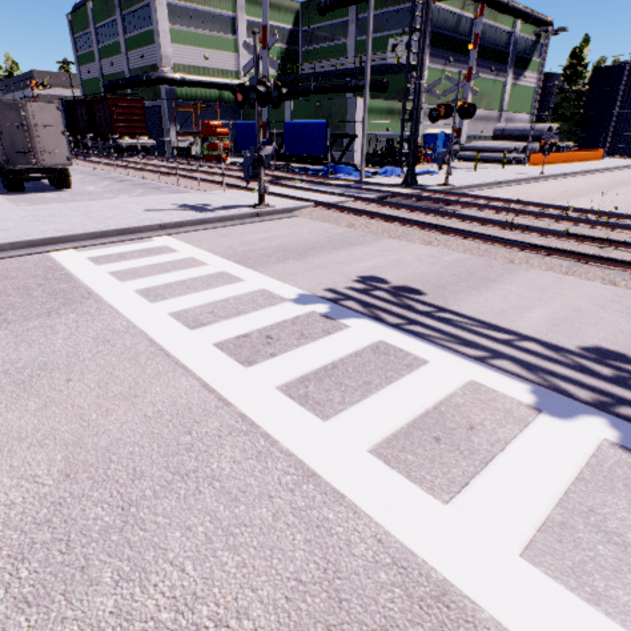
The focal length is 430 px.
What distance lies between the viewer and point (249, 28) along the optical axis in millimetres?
42089

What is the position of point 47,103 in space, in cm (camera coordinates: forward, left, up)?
(1917, 1201, 952)

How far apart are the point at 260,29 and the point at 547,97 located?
175 feet

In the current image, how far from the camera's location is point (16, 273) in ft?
27.9

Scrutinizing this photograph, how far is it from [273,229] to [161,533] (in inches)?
409

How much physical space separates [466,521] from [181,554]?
81.8 inches

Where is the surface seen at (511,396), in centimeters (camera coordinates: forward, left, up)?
(475, -220, -90)

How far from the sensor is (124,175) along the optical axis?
25.2 metres

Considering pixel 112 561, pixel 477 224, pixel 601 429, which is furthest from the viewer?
pixel 477 224

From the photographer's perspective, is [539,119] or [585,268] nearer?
[585,268]

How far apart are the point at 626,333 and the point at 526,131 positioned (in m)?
45.5

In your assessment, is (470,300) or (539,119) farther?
(539,119)

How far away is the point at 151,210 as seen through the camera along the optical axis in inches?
539

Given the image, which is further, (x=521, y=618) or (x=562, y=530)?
(x=562, y=530)

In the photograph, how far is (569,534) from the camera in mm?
3110

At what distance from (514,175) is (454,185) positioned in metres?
9.67

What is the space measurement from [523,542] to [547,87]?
8641 centimetres

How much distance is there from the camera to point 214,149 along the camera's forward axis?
34833 mm

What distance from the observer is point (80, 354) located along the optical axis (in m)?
5.52

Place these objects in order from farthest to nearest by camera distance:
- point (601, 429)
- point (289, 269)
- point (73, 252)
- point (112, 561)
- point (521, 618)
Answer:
point (73, 252)
point (289, 269)
point (601, 429)
point (112, 561)
point (521, 618)

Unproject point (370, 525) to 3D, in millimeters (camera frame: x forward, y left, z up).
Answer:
(3173, -412, -1558)

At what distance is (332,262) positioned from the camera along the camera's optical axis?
9.50 metres

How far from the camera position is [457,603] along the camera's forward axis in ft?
8.69
